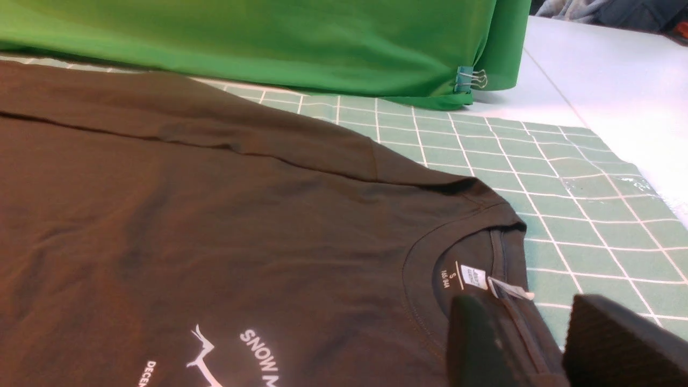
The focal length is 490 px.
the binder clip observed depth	63.2 cm
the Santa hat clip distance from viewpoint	no Santa hat clip visible
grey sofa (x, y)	not in frame
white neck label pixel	<473, 277>
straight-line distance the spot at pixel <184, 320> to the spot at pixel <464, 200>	27.5 cm
